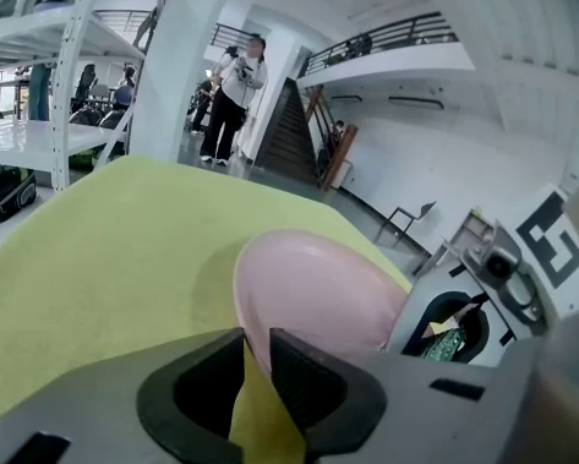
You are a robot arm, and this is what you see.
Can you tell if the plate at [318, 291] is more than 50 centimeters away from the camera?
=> nope
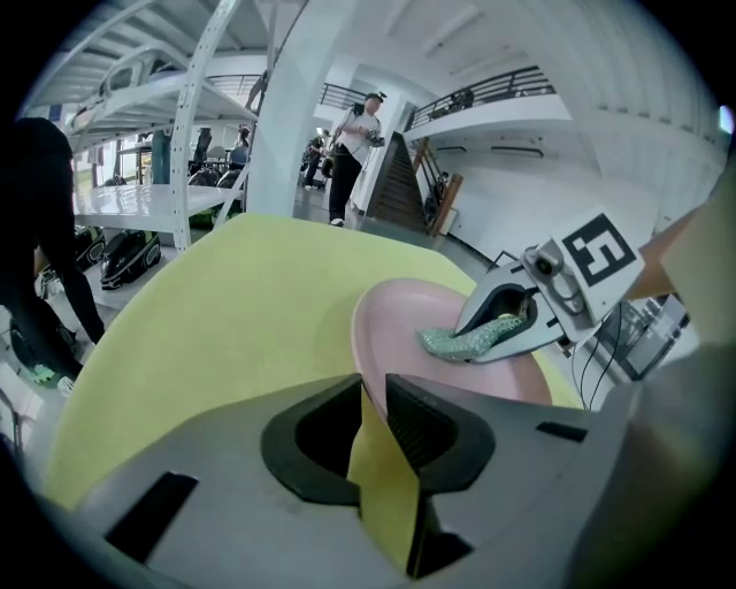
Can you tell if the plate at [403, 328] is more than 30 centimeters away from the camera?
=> nope
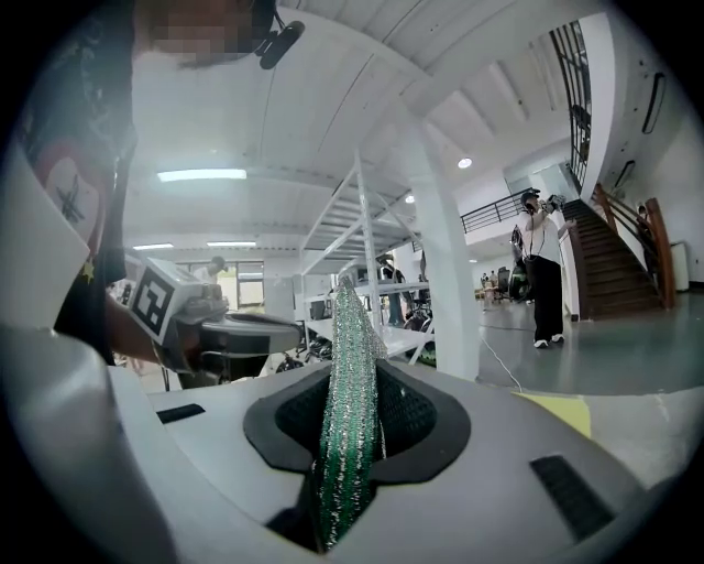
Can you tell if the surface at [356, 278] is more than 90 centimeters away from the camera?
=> yep
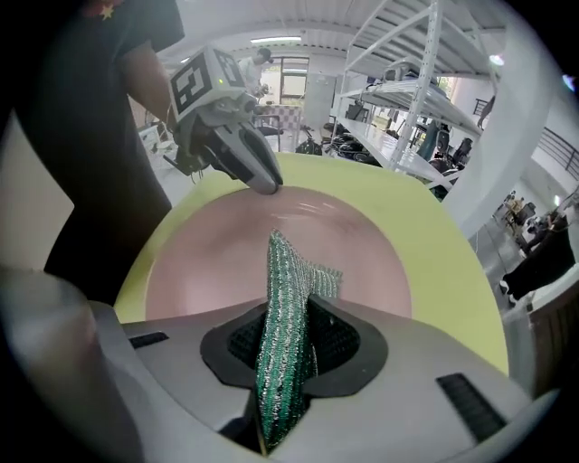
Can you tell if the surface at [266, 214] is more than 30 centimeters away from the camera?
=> nope
